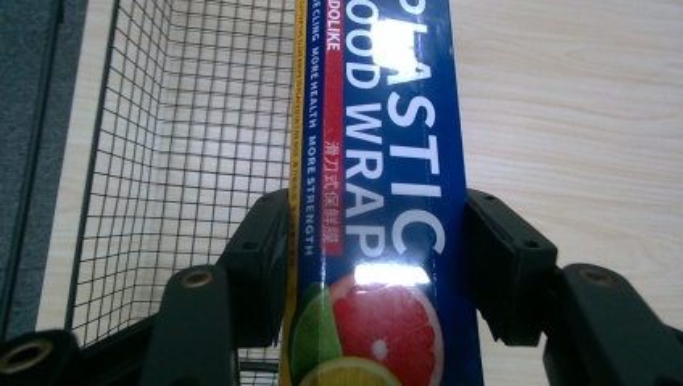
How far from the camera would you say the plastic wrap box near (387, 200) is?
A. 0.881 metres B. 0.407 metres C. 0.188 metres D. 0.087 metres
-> D. 0.087 metres
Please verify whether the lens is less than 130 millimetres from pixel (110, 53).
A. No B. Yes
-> A. No
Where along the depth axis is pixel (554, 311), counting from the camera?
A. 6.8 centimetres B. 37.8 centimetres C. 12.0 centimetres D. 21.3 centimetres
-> A. 6.8 centimetres
